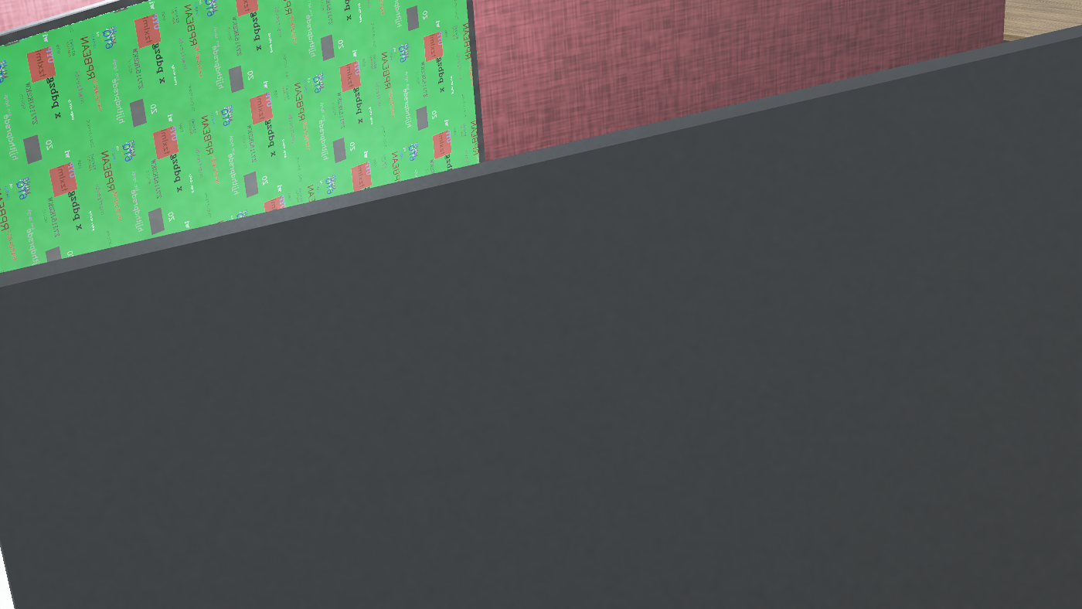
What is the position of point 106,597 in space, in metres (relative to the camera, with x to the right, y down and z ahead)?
(-0.283, 0.191, 1.240)

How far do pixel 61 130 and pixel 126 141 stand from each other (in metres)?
0.068

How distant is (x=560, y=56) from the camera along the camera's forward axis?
7.926 ft

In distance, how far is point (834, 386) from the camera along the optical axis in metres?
1.428

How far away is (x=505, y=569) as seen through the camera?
1.368m

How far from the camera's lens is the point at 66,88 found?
5.446 ft

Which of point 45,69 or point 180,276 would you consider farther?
point 45,69

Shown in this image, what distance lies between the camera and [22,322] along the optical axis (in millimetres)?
1139

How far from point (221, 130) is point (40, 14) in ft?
1.477

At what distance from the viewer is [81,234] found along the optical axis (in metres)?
1.716

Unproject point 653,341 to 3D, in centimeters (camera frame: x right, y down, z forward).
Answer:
(7.9, 2.6, 134.1)

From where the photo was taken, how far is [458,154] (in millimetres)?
2010

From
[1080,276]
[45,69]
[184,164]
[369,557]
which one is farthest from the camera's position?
[184,164]

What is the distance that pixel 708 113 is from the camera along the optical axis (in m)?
1.301

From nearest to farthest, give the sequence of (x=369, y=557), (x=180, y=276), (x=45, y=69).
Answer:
(x=180, y=276) < (x=369, y=557) < (x=45, y=69)

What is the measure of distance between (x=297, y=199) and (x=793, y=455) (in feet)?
2.137

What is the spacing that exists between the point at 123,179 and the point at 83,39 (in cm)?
13.9

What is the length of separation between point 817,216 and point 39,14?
1.105 meters

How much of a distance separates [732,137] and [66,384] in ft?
1.544

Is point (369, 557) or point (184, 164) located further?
point (184, 164)

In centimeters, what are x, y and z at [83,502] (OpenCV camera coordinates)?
(-29.0, 12.6, 120.5)

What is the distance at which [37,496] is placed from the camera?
1190mm
